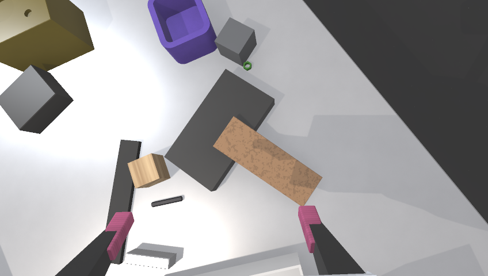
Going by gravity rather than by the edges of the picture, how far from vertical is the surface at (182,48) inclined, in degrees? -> approx. 0 deg
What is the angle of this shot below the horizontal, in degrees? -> approx. 79 deg
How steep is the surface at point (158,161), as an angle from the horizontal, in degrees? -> approx. 90 deg
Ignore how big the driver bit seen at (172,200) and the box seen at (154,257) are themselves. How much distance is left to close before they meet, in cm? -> approx. 5.0cm
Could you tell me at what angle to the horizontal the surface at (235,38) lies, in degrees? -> approx. 0 deg
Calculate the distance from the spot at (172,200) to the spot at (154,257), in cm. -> approx. 6.3cm
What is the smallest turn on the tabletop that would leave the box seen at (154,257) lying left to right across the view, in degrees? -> approx. 4 deg
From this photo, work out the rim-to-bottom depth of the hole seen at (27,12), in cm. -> approx. 0.4cm
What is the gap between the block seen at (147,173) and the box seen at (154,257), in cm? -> approx. 7.2cm
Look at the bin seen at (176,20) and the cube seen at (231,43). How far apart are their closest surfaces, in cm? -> approx. 0.9cm
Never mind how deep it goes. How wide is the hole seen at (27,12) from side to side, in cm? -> approx. 1.0cm
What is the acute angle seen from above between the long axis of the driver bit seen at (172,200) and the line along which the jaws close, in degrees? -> approx. 10 deg
